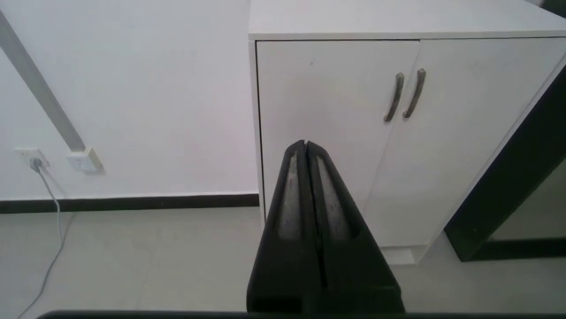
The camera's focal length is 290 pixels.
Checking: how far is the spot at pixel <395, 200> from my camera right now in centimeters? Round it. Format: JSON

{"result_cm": 74}

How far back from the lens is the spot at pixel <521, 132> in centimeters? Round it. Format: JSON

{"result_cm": 76}

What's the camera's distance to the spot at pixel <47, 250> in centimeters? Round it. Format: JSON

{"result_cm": 105}

